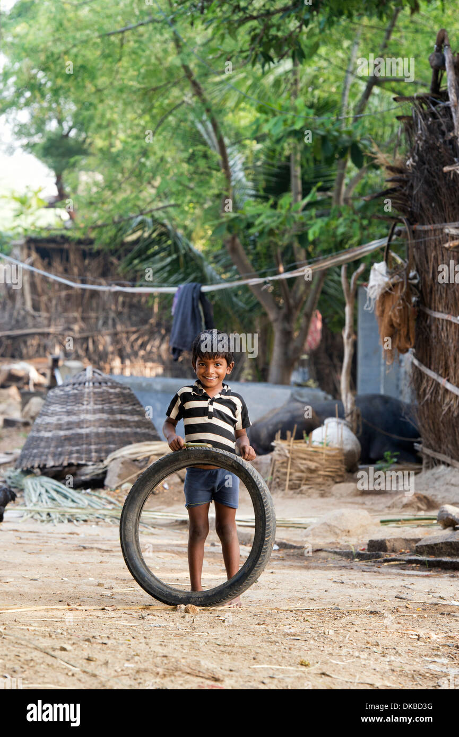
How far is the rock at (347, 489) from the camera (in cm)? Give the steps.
Endpoints: (330, 491), (360, 491)
Physical span ≈ 29.4 cm
Apparent span = 360 - 330 = 30 px
Focal length ≈ 680 px
Depth = focal length * physical span / apparent span = 680 * 29.4 / 30 = 666.4 cm
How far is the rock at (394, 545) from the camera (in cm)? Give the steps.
Endpoints: (367, 542), (418, 542)
Physical span ≈ 31.5 cm
Apparent span = 418 - 367 = 51 px
Depth = focal length * physical span / apparent span = 680 * 31.5 / 51 = 420.0 cm
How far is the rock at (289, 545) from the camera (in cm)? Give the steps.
Endpoints: (275, 543), (304, 545)
Physical span ≈ 20.0 cm
Apparent span = sqrt((304 - 275)^2 + (545 - 543)^2) = 29 px
Depth = focal length * physical span / apparent span = 680 * 20.0 / 29 = 469.0 cm
